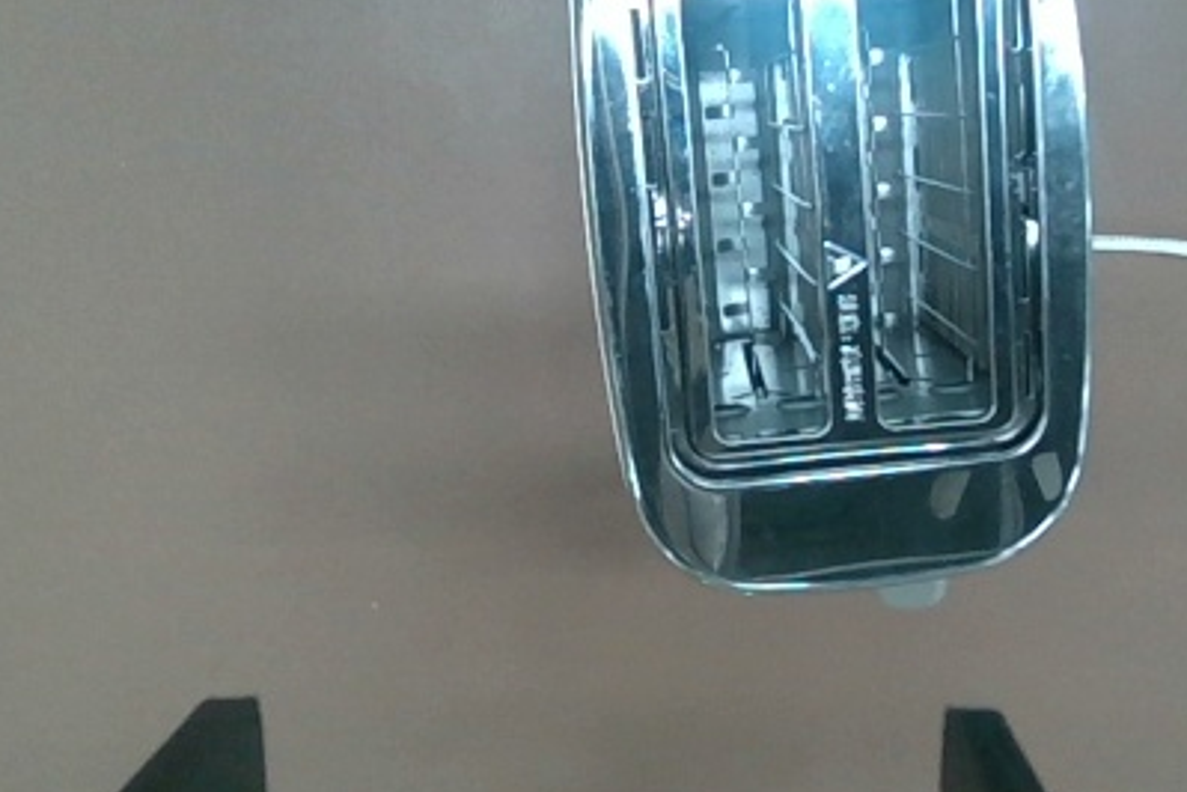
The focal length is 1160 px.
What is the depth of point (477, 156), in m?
0.526
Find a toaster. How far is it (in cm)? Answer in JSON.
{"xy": [828, 293], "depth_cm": 35.5}
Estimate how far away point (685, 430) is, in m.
0.362
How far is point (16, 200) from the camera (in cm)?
52.5
